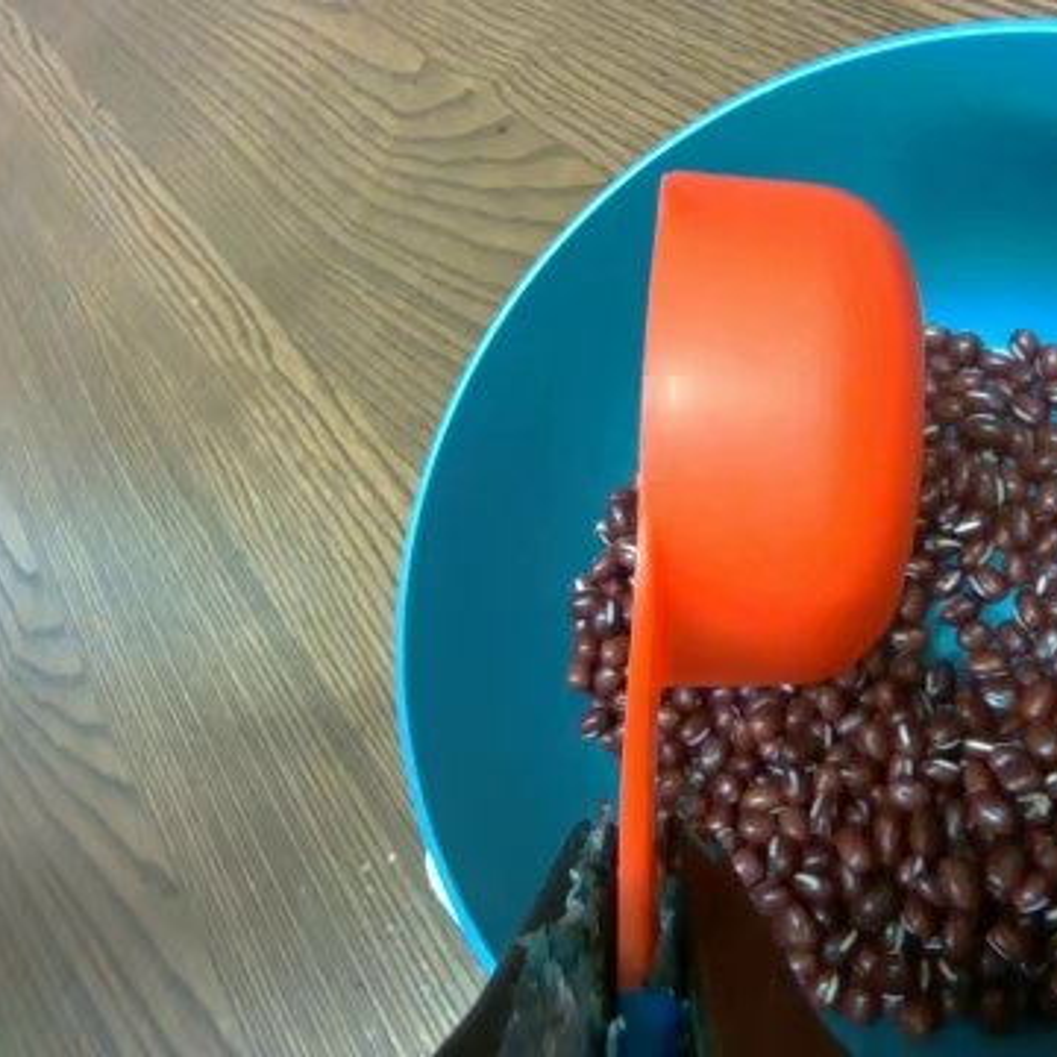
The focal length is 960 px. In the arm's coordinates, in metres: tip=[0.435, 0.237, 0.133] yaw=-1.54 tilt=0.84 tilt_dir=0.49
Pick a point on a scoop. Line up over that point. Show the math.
Scoop: at (782, 347)
Spot straight below the gripper: (877, 855)
Error right in the picture ≈ 0.018 m (as if seen from straight overhead; perspective puts the point's pixel left of the landing spot)
Error up in the picture ≈ 0.049 m
Picture right, in the arm's axes = (cos(yaw), sin(yaw)) = (cos(-1.54), sin(-1.54)) = (0.031, -1.000)
Picture up, in the arm's axes = (-sin(yaw), cos(yaw)) = (1.000, 0.031)
Move = error right × picture right + error up × picture up = 0.018 × (0.031, -1.000) + 0.049 × (1.000, 0.031) = (0.050, -0.016) m
Target = tip + move = (0.435, 0.237) + (0.050, -0.016) = (0.485, 0.221) m
Distance to move = √(0.050² + (-0.016)²) = 0.052 m
Lined up before moving (within 0.02 m)? 0.052 ≥ 0.02, so no
